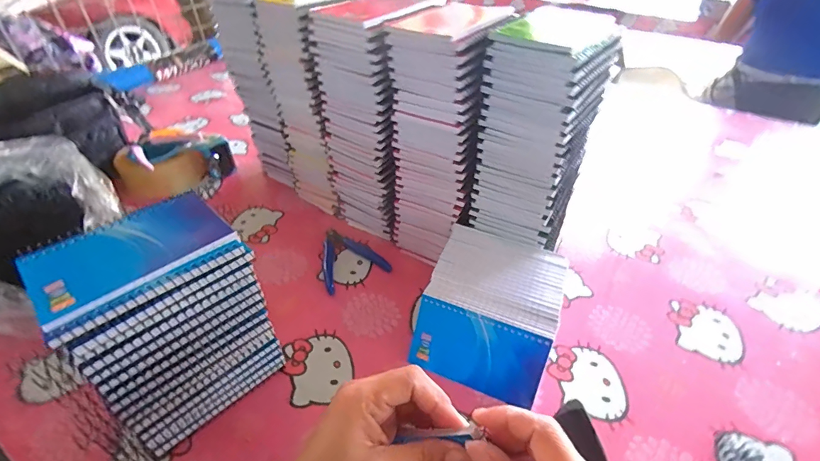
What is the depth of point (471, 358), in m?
0.41
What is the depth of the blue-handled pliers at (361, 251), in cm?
56.2
